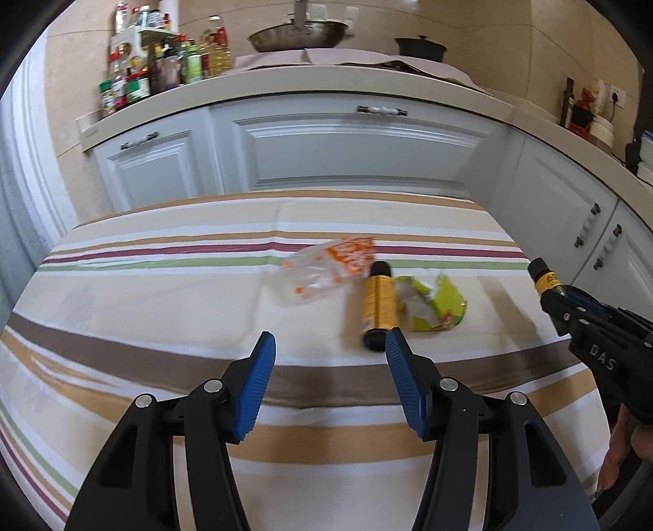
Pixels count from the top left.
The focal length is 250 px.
> Tell me the distance between the camera and the orange-printed bag seen at <331, 267>. Round it. Reply in plain English.
Depth: 18 cm.
> Tell me the distance between the camera and the green wrapper seen at <435, 304>. Round it. Reply in plain English.
Depth: 15 cm.
> Tell me the distance between the camera and the yellow bottle seen at <378, 307>. Round it. Reply in plain English.
Depth: 16 cm.
> need width of the orange-printed bag seen at <331, 267>
Round it. Reply in plain English.
I'd say 3 cm.
> Estimate the physical length of the orange-printed bag seen at <331, 267> from the picture. Round it. Reply in plain English.
Roughly 7 cm.
